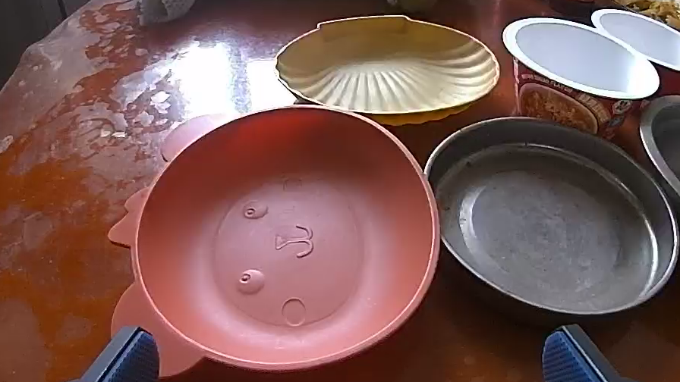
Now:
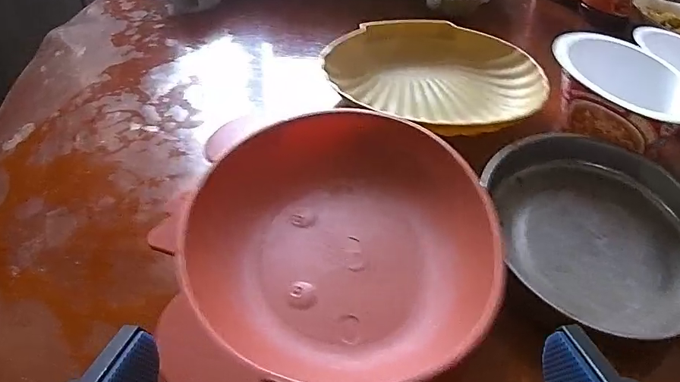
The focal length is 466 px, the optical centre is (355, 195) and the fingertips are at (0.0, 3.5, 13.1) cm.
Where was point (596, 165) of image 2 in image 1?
[548, 147]
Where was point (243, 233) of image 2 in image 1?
[198, 226]
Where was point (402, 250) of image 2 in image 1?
[346, 236]
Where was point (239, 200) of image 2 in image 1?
[194, 196]
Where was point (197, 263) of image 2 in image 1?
[151, 255]
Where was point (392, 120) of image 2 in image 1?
[339, 113]
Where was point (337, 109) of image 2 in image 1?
[288, 106]
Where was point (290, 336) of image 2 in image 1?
[238, 320]
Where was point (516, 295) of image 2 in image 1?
[461, 277]
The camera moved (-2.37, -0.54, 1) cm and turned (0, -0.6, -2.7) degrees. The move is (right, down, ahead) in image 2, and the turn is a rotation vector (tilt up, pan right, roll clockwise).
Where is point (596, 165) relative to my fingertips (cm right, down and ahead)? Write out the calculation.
Same point in image 1: (548, 147)
Lens distortion: too large to triangulate
Estimated depth ≈ 25.1 cm
Right of the camera ≈ 14.3 cm
Down from the camera ≈ -1.8 cm
From the fingertips = (right, down, depth) − fingertips = (14.3, -1.8, 25.1) − (0.0, 3.5, 13.1) = (14.3, -5.3, 12.0) cm
Is that point where the fingertips would close? no
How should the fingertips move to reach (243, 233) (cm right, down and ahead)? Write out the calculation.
Same point in image 1: (198, 226)
Lens distortion: too large to triangulate
Estimated depth ≈ 20.8 cm
Right of the camera = (x − centre x) × depth / focal length = (243 − 355) × 20.8 / 466 = -5.0 cm
Down from the camera = (y − centre y) × depth / focal length = (233 − 195) × 20.8 / 466 = 1.7 cm
From the fingertips = (right, down, depth) − fingertips = (-5.0, 1.7, 20.8) − (0.0, 3.5, 13.1) = (-5.0, -1.8, 7.7) cm
Is that point where the fingertips would close? no
